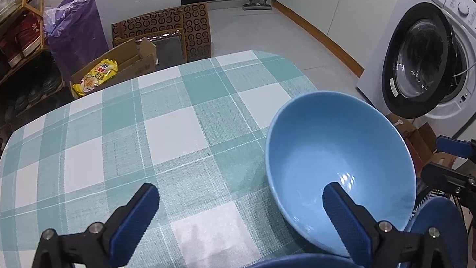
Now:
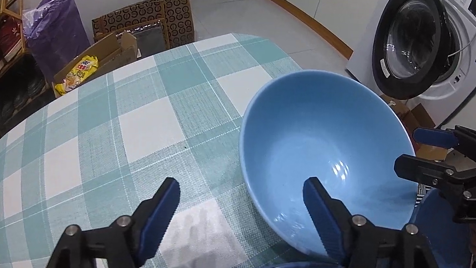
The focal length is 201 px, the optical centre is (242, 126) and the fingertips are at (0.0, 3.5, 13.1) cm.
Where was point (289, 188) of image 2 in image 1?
[303, 193]
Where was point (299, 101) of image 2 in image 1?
[315, 118]
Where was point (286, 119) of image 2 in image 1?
[303, 134]
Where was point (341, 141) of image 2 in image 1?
[350, 156]
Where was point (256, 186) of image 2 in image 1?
[278, 191]
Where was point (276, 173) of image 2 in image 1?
[292, 179]
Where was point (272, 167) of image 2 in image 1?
[288, 175]
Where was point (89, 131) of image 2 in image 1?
[114, 132]
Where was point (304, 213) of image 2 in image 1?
[314, 217]
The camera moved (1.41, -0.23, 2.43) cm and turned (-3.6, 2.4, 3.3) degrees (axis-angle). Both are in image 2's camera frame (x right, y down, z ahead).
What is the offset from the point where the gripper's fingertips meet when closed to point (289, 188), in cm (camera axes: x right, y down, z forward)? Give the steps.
Match in image 1: (303, 193)
Lens distortion: too large to triangulate
Depth by eye ≈ 19.9 cm
Right of the camera ≈ 5.0 cm
Down from the camera ≈ 6.5 cm
Offset = (right, down, depth) - fingertips = (5.0, 6.5, 19.9) - (0.0, 3.5, 13.1) = (5.0, 3.0, 6.8) cm
Is that point where the fingertips would close? no
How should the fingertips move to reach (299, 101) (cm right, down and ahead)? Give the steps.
Match in image 1: (315, 118)
Lens distortion: small
Without the rotation = (315, 118) rotated by (3.6, -2.4, -3.3) degrees = (305, 102)
Shift in x = 305 - 299 = 6 px, too small to triangulate
Depth by eye ≈ 19.7 cm
Right of the camera ≈ 5.8 cm
Down from the camera ≈ -2.5 cm
Offset = (right, down, depth) - fingertips = (5.8, -2.5, 19.7) - (0.0, 3.5, 13.1) = (5.8, -6.0, 6.6) cm
Is that point where the fingertips would close? no
